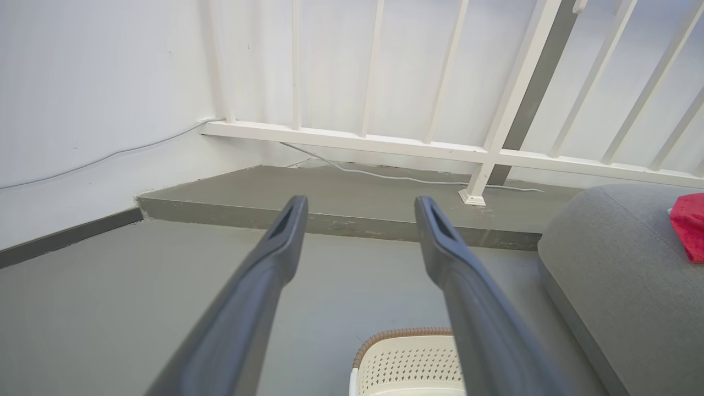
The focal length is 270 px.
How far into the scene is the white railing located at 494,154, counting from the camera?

Around 32.2 inches.

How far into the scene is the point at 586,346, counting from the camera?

Around 20.7 inches.

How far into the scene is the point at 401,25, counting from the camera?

Around 33.0 inches.

